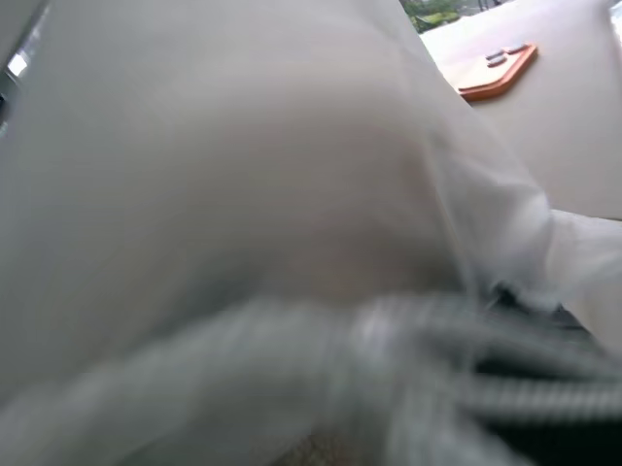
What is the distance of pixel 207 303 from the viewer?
10.3 centimetres

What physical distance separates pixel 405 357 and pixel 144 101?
101 millimetres

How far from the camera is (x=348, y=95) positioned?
0.103 meters

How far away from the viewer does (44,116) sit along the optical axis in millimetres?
83

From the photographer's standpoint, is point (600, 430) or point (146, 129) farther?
point (146, 129)

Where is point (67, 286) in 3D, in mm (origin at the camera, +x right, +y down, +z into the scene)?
(-66, 15, 105)

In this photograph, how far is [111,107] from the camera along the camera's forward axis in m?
0.110

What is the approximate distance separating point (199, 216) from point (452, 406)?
0.080 m

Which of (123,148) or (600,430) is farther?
(123,148)

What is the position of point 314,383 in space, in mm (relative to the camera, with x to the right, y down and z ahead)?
(2, 37, 94)

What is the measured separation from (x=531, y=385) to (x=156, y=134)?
0.118 m

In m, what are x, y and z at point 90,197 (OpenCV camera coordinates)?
(-0.061, -0.010, 0.107)

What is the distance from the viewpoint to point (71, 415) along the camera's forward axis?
0.319 ft

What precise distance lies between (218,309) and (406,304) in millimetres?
50

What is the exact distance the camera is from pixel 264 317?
0.099 m

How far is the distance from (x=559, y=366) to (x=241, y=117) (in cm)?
9.8

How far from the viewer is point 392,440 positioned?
0.294 feet

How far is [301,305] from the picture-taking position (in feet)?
0.329

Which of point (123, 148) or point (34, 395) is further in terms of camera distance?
point (123, 148)

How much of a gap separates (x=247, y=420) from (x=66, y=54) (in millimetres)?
112

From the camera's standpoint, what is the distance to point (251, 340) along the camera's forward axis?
0.096 metres
